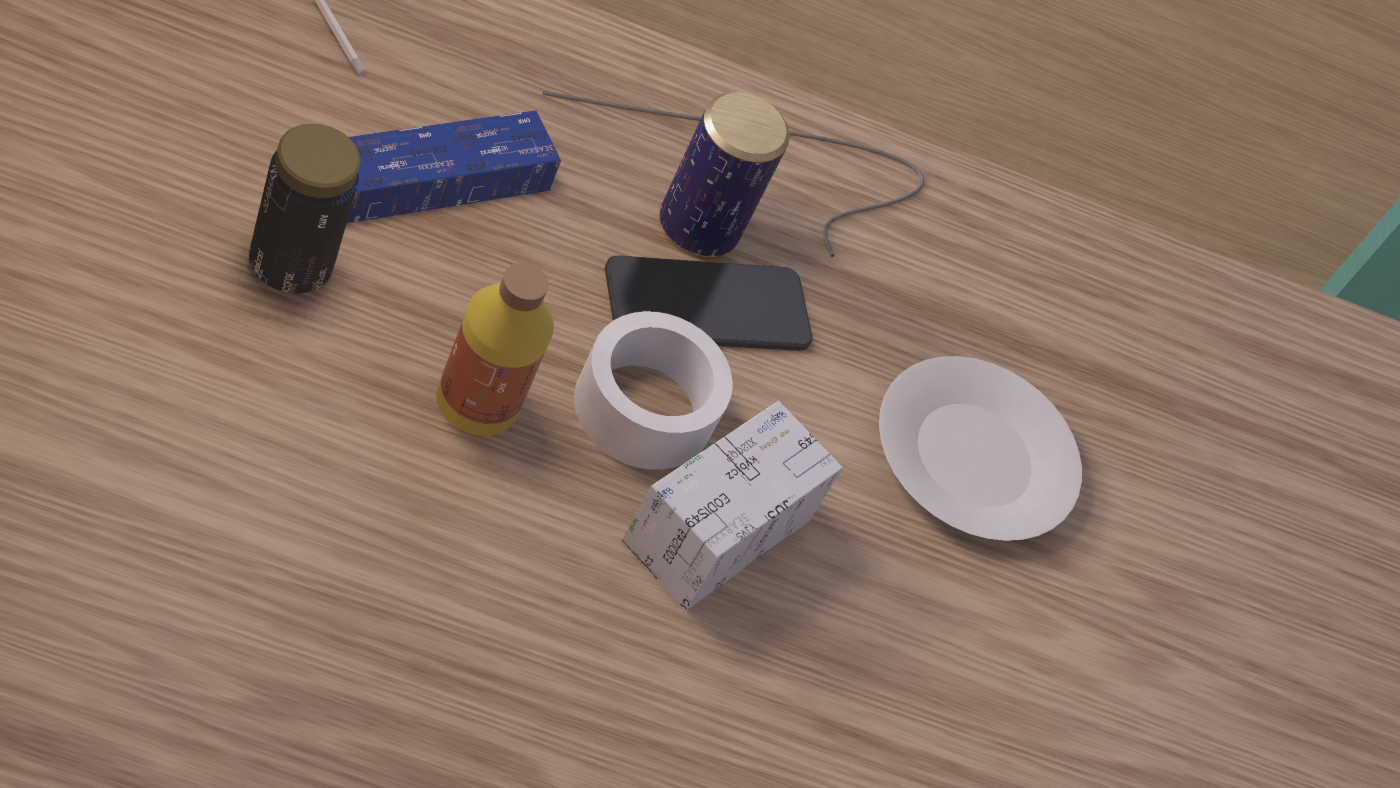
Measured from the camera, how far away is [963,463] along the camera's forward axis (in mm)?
1698

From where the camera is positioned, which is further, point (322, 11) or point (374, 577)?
point (322, 11)

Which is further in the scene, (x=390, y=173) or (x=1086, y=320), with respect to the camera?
(x=1086, y=320)

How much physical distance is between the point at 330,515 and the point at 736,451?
0.904ft

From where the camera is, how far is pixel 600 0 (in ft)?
10.463

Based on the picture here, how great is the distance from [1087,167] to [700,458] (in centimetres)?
188.3

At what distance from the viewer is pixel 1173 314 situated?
6.103 ft

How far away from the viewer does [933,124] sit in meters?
3.252

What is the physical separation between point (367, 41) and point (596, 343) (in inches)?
13.40

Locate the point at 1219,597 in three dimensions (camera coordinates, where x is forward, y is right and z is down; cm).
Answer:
(170.5, 38.8, 15.2)

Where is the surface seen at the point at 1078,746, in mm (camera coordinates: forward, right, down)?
(1590, 263, 245)

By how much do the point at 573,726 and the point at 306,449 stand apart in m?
0.261

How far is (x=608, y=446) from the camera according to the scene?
5.258 feet

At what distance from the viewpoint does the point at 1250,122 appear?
346.6 cm

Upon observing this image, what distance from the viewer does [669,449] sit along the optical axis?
5.231 ft

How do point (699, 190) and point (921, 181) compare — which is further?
point (921, 181)

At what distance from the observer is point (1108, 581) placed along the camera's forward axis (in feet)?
5.516
